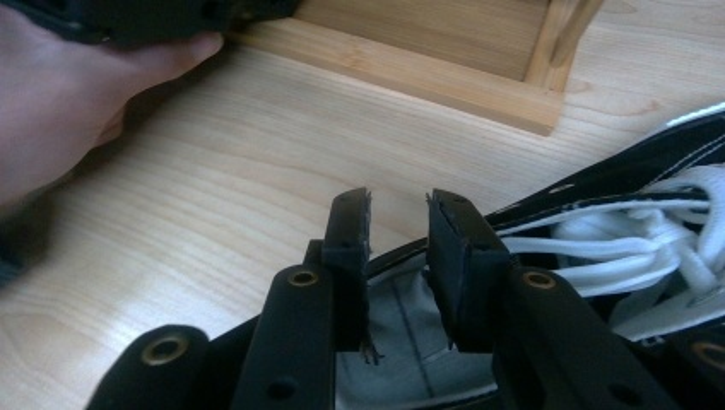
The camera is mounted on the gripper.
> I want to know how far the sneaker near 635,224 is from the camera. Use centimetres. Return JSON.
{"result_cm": 11.3}
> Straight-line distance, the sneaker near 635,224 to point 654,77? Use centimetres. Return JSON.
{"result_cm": 12.8}
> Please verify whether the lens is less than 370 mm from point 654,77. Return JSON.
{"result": true}
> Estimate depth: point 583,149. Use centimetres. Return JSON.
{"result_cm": 18.4}
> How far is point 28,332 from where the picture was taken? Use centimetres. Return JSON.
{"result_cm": 18.1}
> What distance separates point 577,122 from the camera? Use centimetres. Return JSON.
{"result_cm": 18.9}
